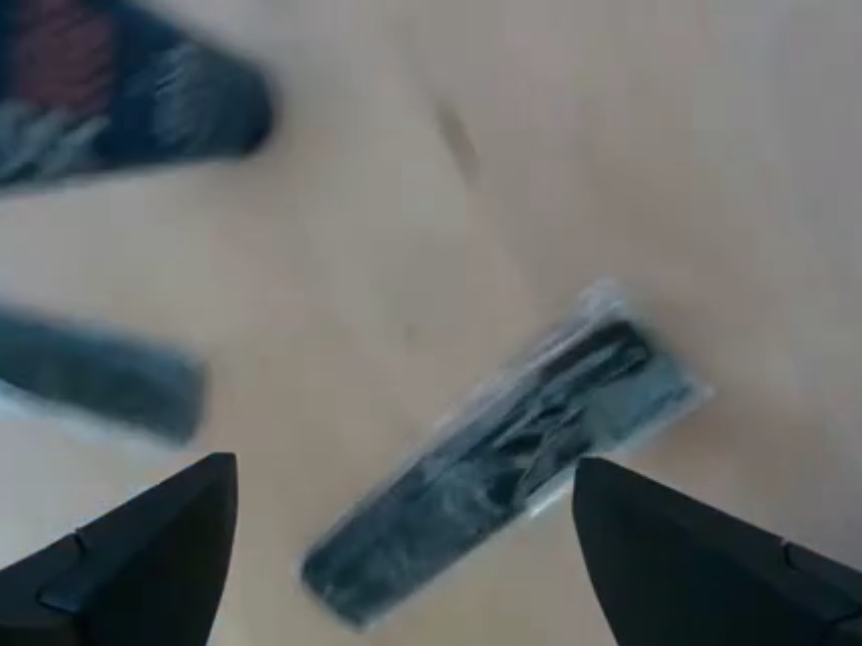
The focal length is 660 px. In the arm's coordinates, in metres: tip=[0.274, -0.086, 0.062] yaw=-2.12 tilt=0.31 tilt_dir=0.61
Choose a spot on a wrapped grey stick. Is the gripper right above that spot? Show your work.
Wrapped grey stick: at (499, 475)
Where the gripper would land: (458, 383)
Offset right in the image: about 0.013 m
Offset up in the image: about -0.026 m
Image right, in the arm's axes = (cos(yaw), sin(yaw)) = (cos(-2.12), sin(-2.12)) = (-0.522, -0.853)
Image up, in the arm's axes = (-sin(yaw), cos(yaw)) = (0.853, -0.522)
Move = offset right * image right + offset up * image up = 0.013 * (-0.522, -0.853) + (-0.026) * (0.853, -0.522) = (-0.029, 0.002) m
New position = tip + move = (0.274, -0.086) + (-0.029, 0.002) = (0.245, -0.084) m
Length of the move = sqrt((-0.029)^2 + 0.002^2) = 0.029 m
Lined up (within 0.02 m)? 0.029 >= 0.02, so no
